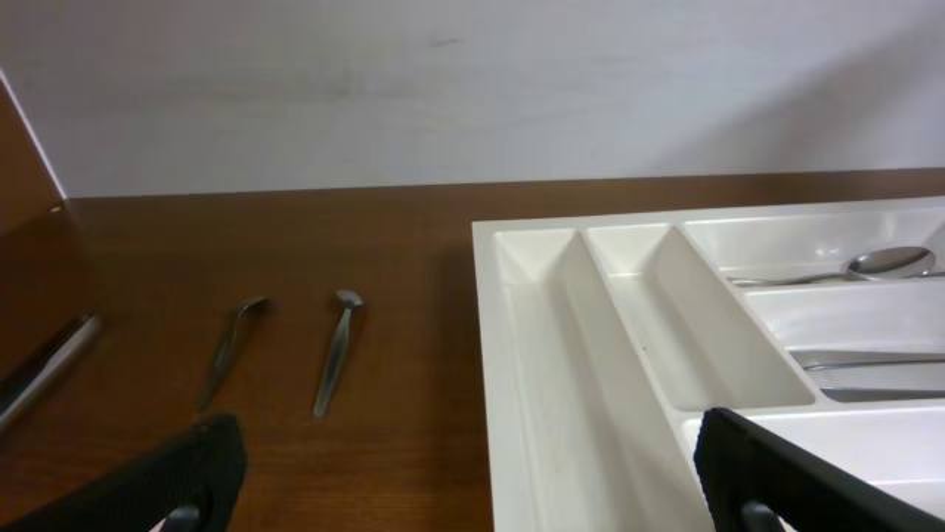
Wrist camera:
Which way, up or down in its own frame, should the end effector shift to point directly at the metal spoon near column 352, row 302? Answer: down
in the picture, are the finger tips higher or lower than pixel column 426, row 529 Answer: higher
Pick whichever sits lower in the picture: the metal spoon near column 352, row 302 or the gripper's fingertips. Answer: the gripper's fingertips
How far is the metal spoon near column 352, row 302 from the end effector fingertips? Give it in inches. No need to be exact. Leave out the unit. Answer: 13
